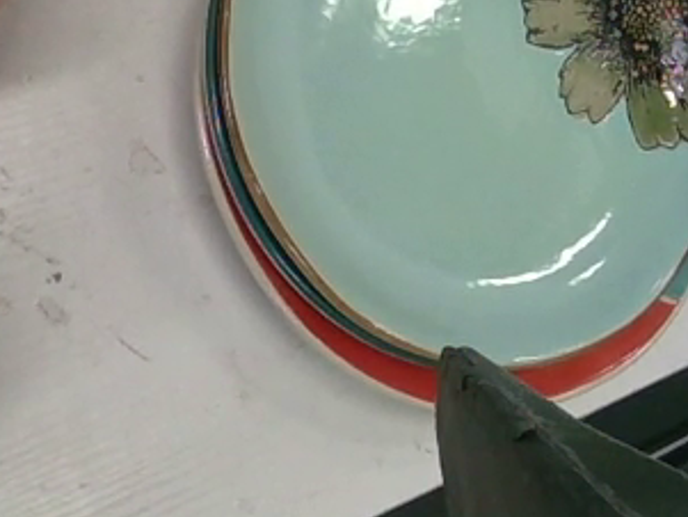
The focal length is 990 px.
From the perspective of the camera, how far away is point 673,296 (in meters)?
0.37

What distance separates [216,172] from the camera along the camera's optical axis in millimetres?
311

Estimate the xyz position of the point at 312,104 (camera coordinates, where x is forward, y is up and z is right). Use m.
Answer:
(0.340, 0.053, -0.012)

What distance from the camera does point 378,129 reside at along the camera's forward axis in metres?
0.35

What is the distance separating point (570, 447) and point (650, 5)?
1.034 feet

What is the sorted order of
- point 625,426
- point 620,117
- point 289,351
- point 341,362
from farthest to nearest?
point 625,426 > point 620,117 > point 289,351 > point 341,362

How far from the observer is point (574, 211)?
0.37 m

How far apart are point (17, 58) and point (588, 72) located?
0.674ft

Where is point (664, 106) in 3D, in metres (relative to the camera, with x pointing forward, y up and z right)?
(0.382, 0.057, 0.118)

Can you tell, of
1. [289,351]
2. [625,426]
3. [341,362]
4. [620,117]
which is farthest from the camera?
[625,426]

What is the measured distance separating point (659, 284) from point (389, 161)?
0.11 meters

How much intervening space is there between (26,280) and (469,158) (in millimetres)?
160

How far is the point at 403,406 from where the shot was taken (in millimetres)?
367

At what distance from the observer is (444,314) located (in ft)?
1.15

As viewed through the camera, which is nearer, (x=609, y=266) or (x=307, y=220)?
(x=307, y=220)

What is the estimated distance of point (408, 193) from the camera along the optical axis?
35.3 centimetres

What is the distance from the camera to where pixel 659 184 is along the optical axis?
0.38 meters

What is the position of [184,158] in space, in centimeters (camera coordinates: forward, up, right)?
(33.8, 3.4, -5.6)

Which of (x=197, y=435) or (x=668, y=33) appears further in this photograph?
(x=668, y=33)

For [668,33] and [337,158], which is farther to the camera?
[668,33]

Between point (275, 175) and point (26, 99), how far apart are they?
0.09 meters

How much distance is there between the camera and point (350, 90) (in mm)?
346

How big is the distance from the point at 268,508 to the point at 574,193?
15.9 cm
